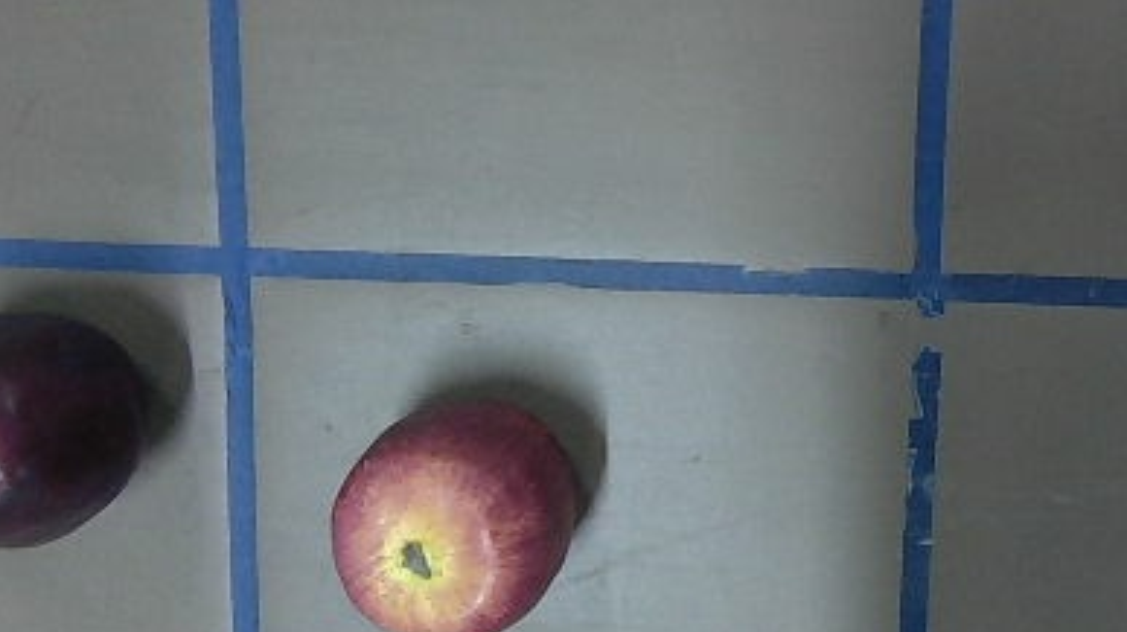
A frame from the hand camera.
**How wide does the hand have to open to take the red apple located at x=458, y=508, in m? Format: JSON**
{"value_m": 0.070}

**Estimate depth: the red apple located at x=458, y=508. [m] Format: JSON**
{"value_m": 0.414}

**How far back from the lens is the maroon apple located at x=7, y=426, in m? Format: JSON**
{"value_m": 0.409}

